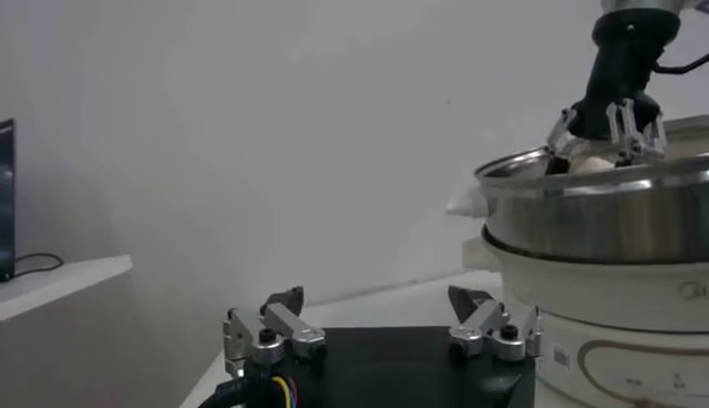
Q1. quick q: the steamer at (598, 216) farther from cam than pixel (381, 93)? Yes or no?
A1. No.

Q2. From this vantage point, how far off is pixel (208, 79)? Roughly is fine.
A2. Seen from the camera, pixel (208, 79) lies at a depth of 671 mm.

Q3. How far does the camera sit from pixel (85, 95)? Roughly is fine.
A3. Looking through the camera, pixel (85, 95) is about 687 mm away.

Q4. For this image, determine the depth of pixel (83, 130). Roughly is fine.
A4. Along the camera's viewing axis, pixel (83, 130) is 699 mm out.

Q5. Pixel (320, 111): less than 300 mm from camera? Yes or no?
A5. No.

